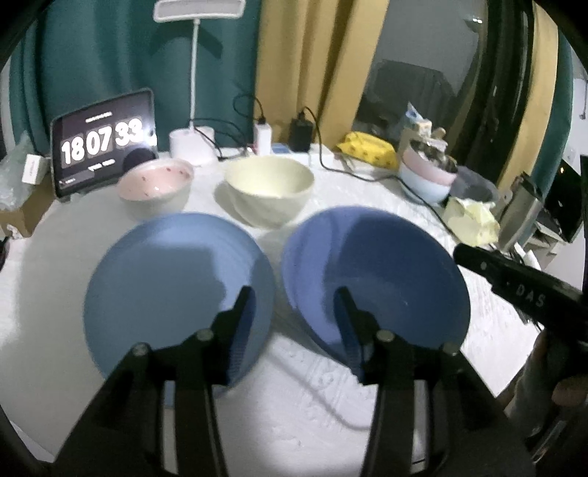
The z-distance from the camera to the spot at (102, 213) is 273 millimetres.
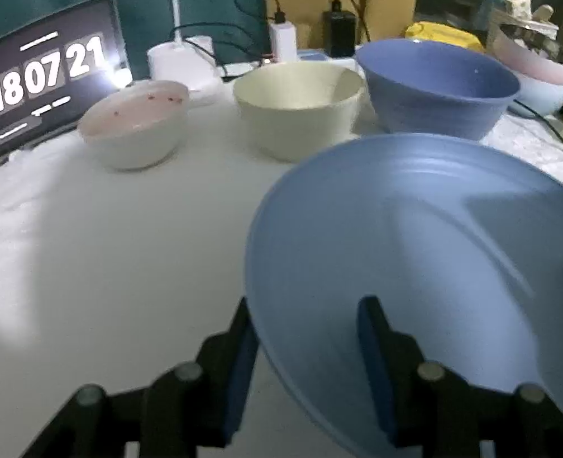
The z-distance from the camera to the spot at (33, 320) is 206 millimetres.
